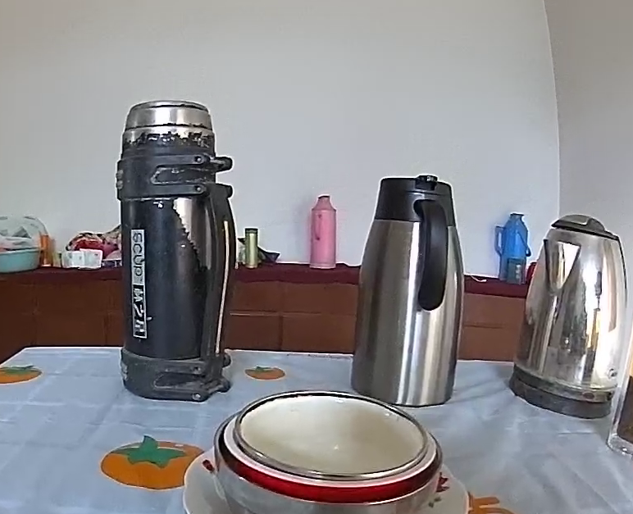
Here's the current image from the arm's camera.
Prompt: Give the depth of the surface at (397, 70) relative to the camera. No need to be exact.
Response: 9 feet

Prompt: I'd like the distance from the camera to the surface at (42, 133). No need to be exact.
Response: 8 feet

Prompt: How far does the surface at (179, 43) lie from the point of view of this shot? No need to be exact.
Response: 8 feet

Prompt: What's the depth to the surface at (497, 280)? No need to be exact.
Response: 9 feet

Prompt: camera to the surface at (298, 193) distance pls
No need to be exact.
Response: 9 feet

